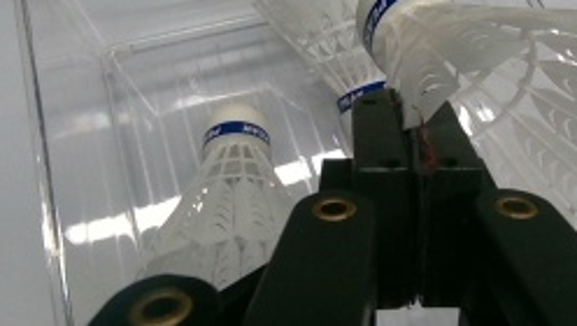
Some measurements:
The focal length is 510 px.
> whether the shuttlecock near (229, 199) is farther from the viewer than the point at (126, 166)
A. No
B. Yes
A. No
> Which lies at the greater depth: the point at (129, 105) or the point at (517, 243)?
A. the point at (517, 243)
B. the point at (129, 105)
B. the point at (129, 105)
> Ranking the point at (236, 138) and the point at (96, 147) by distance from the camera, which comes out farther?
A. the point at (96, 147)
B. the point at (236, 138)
A. the point at (96, 147)
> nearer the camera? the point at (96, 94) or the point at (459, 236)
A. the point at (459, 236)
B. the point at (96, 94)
A. the point at (459, 236)
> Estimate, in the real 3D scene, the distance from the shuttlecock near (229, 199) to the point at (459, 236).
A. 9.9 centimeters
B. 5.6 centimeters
A. 9.9 centimeters
